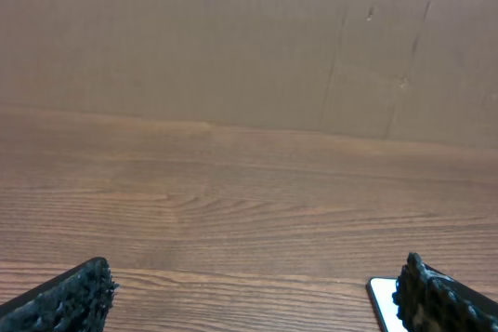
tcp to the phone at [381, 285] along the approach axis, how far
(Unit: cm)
Along the tool axis, the phone at [381, 285] sits beyond the tool tip by 14.7 cm.
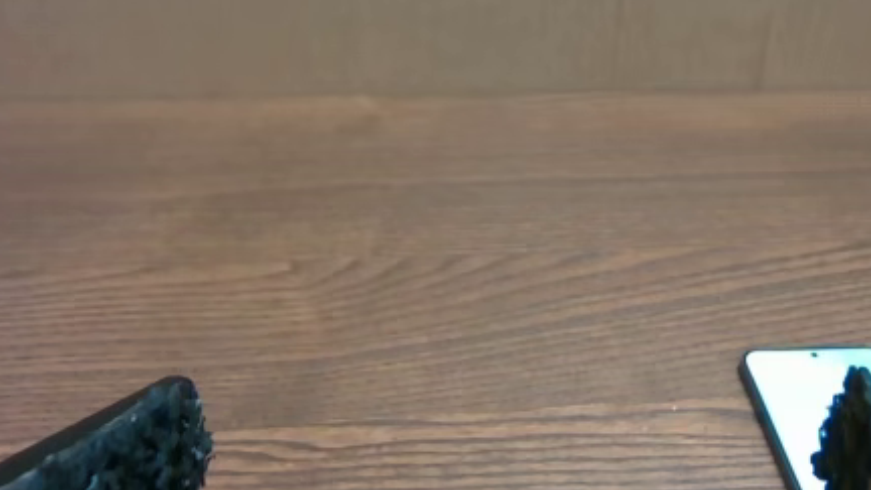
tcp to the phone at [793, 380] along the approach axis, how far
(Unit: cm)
Along the tool axis, the phone at [793, 380] sits beyond the tool tip by 16.9 cm.
